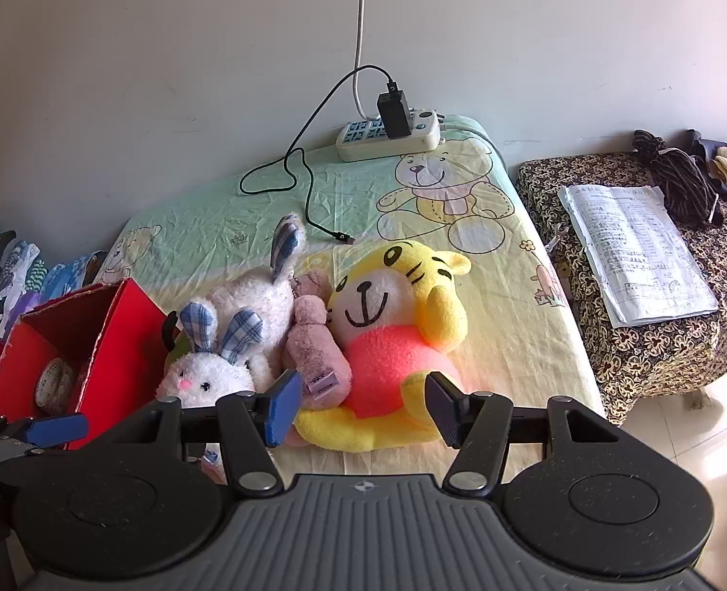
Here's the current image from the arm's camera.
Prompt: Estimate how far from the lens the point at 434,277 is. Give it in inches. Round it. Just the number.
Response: 10

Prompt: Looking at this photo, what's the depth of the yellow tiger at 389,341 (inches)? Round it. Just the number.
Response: 10

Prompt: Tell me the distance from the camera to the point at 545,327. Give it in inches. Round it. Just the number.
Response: 12

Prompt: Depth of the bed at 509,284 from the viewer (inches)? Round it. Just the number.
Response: 13

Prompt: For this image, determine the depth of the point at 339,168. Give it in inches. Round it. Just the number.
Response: 22

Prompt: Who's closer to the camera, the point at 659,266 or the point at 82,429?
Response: point at 82,429

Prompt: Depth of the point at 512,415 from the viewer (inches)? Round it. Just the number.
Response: 3

